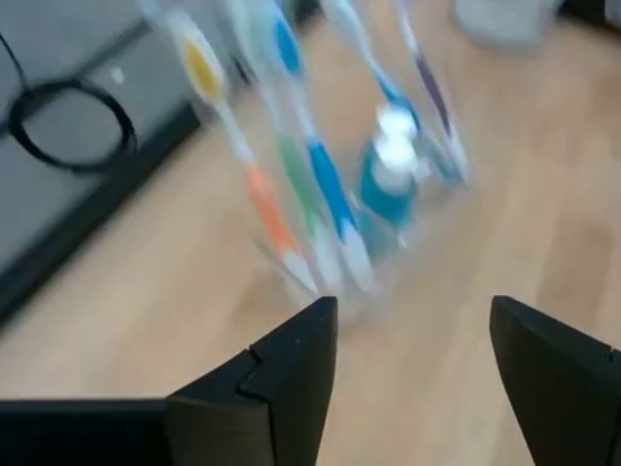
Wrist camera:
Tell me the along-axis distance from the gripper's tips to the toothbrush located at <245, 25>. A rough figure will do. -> 10 cm
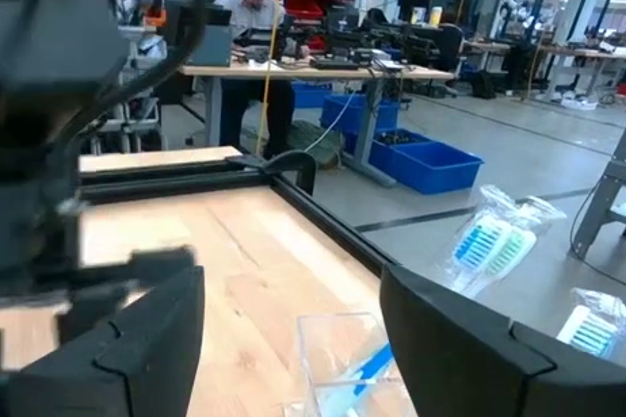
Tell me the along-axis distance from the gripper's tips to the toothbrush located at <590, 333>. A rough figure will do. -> 6 cm
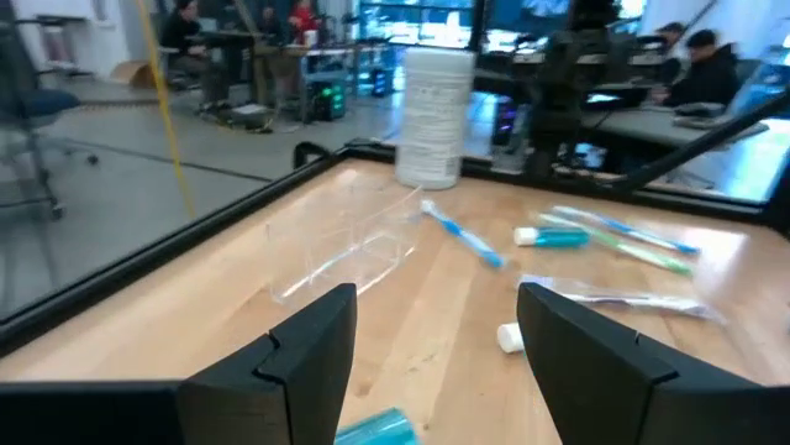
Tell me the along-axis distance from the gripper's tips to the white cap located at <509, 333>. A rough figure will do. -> 18 cm
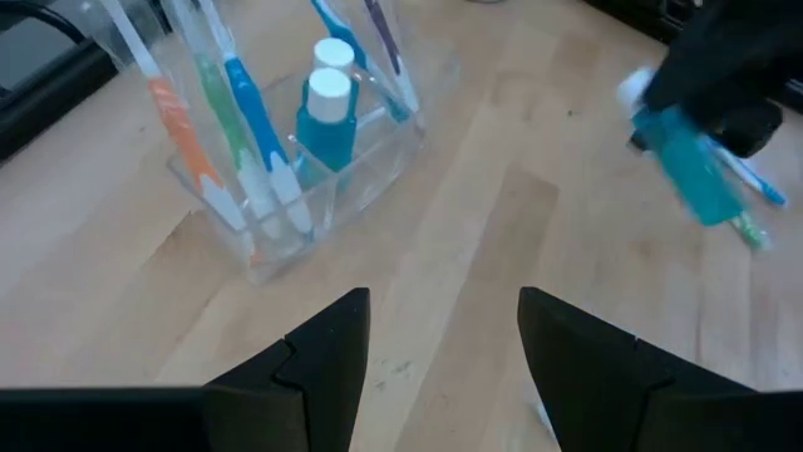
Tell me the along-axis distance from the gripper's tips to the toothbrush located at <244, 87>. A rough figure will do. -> 11 cm
